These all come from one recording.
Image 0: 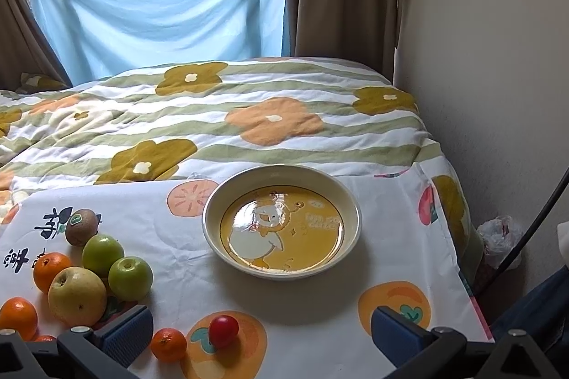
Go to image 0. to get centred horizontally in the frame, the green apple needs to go right.
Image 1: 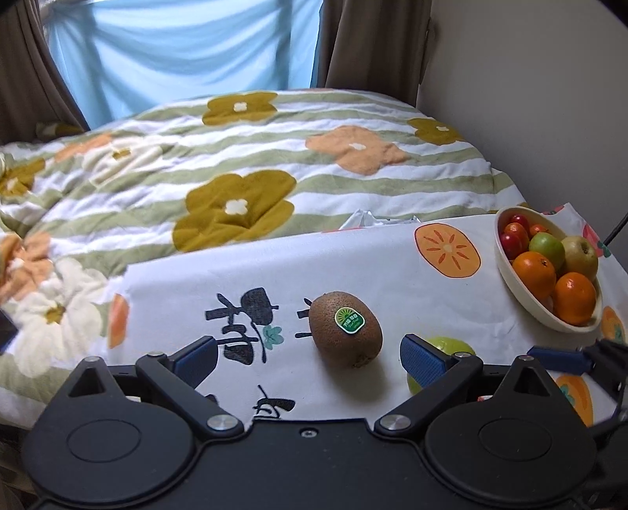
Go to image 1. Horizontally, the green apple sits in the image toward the right.
